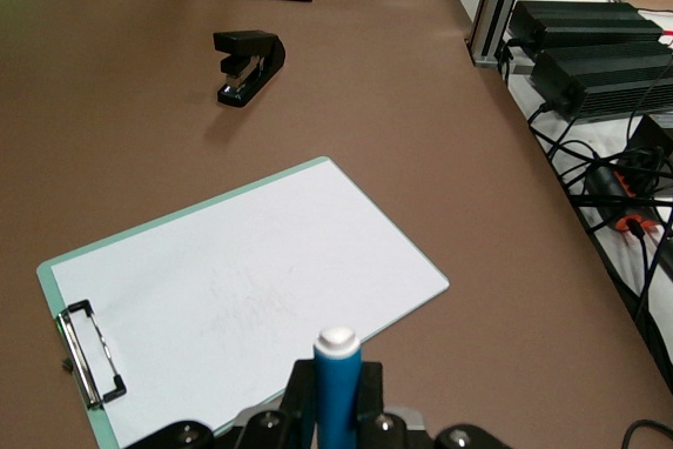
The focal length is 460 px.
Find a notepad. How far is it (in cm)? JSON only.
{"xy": [209, 296], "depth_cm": 39.9}
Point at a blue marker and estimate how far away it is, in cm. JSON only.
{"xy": [337, 352], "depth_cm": 14.5}
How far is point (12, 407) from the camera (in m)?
0.323
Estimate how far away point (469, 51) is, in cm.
77.5
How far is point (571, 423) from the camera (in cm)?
36.3
